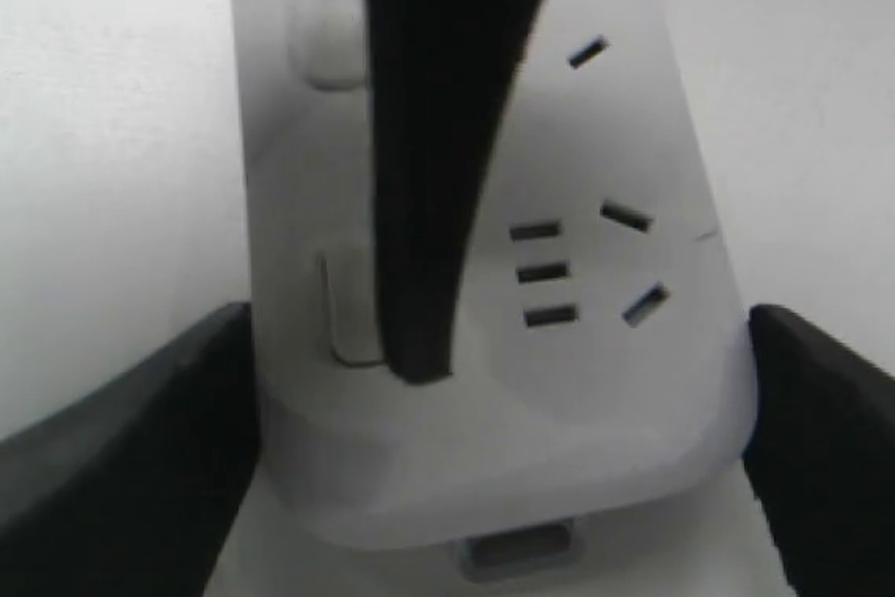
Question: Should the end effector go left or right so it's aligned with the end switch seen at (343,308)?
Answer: Left.

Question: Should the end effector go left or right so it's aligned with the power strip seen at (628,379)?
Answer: Right.

